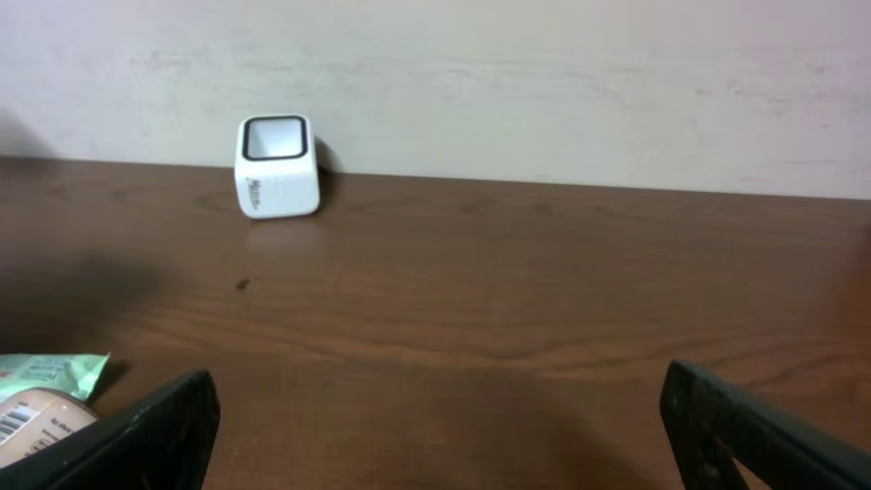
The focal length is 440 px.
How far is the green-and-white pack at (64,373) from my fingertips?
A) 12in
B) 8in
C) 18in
A)

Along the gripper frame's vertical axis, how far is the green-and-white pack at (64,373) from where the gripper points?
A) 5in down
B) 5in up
A)

